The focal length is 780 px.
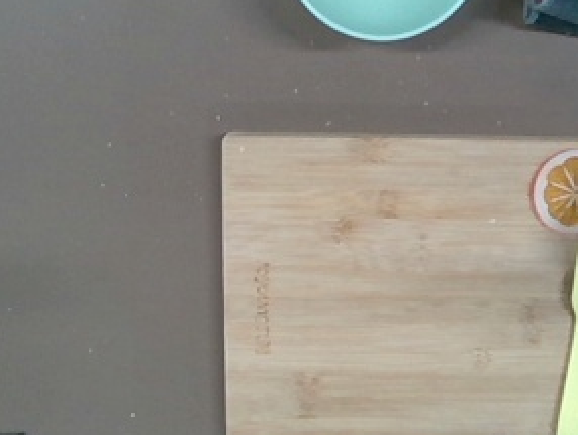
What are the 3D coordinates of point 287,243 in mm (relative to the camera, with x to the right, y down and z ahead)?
(0, 17, 531)

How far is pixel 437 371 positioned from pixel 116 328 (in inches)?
9.07

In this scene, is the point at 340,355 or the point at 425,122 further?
the point at 340,355

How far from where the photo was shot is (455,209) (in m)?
0.520

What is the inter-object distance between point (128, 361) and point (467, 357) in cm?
24.3

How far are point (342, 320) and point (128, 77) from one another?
219 millimetres

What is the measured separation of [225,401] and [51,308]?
14.2 cm

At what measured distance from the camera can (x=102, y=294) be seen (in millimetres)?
562

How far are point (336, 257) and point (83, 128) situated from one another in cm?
19.1

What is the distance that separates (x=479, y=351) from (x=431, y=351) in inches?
1.34

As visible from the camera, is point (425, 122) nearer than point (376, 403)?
Yes

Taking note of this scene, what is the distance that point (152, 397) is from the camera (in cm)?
58.4

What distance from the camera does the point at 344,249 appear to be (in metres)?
0.531

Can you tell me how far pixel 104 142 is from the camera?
0.531 m

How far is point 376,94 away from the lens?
51.4cm

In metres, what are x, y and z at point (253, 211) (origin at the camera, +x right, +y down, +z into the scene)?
(-0.023, -0.005, 0.526)

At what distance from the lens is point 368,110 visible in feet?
1.697

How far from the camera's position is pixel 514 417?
56.3 centimetres

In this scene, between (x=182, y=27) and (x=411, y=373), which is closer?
(x=182, y=27)

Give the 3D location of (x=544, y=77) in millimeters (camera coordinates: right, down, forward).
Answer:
(169, -92, 506)

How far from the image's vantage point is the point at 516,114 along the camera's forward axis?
0.513m
